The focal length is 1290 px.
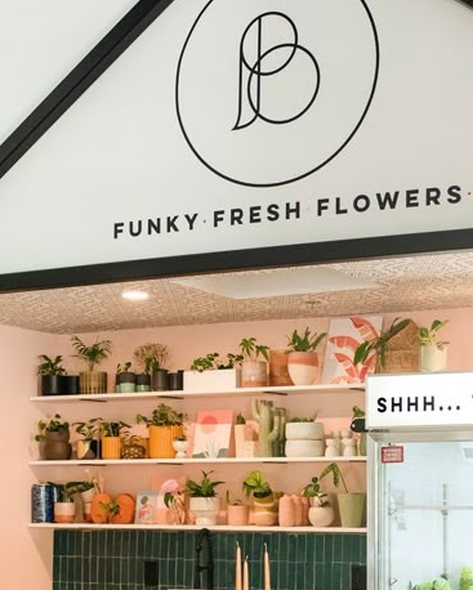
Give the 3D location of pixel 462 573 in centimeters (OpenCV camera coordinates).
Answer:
(111, 137, 624)

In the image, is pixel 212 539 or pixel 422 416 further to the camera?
pixel 212 539

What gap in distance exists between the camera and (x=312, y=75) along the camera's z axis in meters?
6.10

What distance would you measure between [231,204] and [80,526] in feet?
9.58

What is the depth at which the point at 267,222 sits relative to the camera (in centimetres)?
616

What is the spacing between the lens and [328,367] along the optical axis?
764 cm

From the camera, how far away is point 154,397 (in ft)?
27.2

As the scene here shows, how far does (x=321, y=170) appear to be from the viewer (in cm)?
605

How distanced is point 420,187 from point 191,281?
4.68 feet

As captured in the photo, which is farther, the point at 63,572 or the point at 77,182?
the point at 63,572

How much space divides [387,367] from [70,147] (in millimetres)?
2153

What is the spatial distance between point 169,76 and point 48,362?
8.70ft

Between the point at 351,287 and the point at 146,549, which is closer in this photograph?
the point at 351,287

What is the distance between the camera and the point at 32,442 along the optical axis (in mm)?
8442

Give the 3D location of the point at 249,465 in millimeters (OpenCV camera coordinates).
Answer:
(80, 1066, 8023)

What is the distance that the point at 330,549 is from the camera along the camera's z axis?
7.65 m

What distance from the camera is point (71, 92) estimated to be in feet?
22.4

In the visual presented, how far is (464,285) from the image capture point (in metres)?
6.55

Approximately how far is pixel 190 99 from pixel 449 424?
2033 mm

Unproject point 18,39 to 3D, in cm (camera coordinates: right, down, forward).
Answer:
(-116, -136, 707)

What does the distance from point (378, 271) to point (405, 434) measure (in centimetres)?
83
